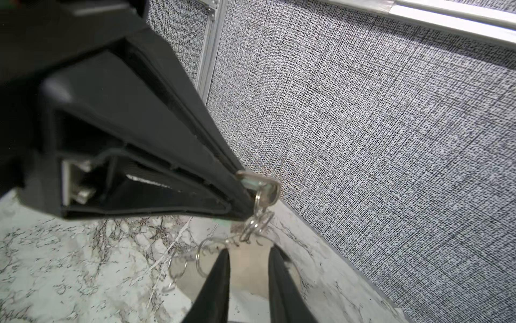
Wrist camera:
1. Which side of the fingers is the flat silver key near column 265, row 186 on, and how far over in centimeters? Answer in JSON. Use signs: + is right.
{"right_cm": 0.8}
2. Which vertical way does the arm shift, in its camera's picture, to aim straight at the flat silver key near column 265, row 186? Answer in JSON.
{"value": "up"}
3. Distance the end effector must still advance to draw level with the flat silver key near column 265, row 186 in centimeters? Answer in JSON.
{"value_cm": 0.8}
